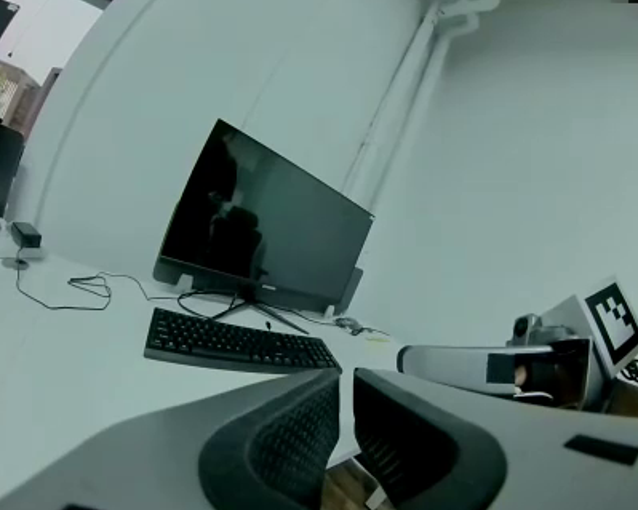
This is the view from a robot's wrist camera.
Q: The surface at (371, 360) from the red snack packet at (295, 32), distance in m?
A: I can't find the red snack packet in this picture.
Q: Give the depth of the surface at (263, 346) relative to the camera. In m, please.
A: Depth: 0.532 m.
